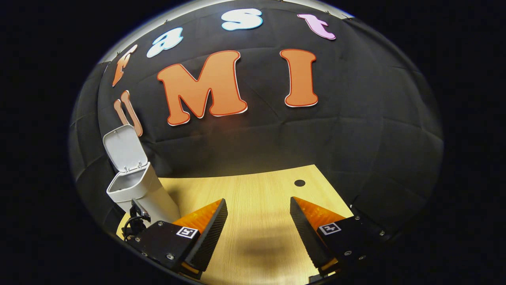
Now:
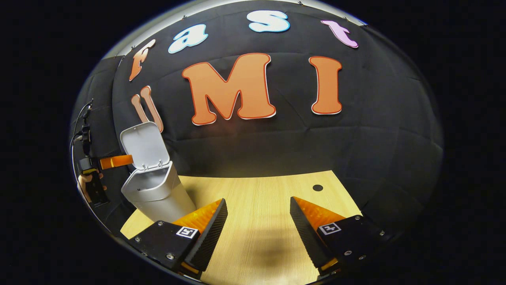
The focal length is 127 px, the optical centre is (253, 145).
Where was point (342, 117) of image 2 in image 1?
[319, 109]
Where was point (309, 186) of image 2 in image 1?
[291, 182]
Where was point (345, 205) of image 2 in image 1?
[330, 200]
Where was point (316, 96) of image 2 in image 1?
[289, 89]
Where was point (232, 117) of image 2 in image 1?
[205, 115]
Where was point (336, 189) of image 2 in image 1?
[320, 184]
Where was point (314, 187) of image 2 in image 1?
[296, 183]
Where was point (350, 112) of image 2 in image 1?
[328, 103]
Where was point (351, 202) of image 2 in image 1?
[336, 197]
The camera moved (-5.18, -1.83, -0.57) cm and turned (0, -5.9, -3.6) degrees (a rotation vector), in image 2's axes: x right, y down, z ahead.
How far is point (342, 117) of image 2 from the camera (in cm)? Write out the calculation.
In image 1: (319, 109)
Lens distortion: too large to triangulate
Estimated depth ≈ 47.3 cm
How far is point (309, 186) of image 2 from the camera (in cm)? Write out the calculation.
In image 1: (291, 182)
Lens distortion: too large to triangulate
Estimated depth ≈ 57.6 cm
